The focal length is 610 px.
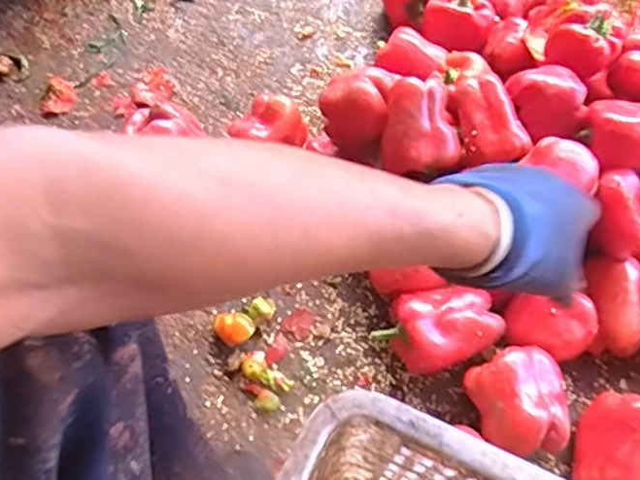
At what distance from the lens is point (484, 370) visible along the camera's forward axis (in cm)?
60.1

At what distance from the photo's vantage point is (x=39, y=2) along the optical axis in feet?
3.456

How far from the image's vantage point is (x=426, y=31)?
867mm

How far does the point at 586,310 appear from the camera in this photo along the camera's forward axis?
0.605 meters

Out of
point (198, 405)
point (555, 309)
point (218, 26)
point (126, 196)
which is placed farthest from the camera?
point (218, 26)

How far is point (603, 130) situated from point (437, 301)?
0.844 ft

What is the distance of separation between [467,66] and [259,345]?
41.9 cm

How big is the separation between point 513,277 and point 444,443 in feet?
0.363

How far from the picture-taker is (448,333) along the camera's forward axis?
24.44 inches

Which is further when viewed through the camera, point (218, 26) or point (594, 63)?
point (218, 26)

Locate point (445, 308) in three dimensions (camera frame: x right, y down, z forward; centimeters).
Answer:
(13.1, 7.2, 63.7)

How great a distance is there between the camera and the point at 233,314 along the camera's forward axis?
699mm

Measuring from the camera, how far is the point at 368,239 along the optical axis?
281mm

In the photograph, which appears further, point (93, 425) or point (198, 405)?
point (198, 405)

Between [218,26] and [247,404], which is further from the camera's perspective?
[218,26]

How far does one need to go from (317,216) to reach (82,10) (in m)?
0.930

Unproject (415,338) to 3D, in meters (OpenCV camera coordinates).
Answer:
(0.098, 0.101, 0.626)

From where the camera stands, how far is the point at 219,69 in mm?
917

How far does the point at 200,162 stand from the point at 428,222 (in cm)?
12.7

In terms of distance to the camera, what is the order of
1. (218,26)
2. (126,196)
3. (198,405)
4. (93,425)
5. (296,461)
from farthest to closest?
(218,26) > (198,405) > (296,461) > (93,425) > (126,196)

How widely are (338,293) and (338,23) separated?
453 millimetres

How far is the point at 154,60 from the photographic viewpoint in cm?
93.0

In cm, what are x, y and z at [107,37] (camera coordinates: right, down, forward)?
(-33.3, -31.8, 98.3)
